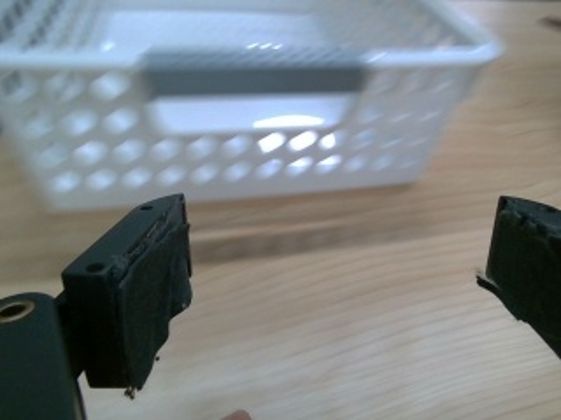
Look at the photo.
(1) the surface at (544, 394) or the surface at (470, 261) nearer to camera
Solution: surface at (544, 394)
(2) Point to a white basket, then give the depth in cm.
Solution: (253, 74), 13.3 centimeters
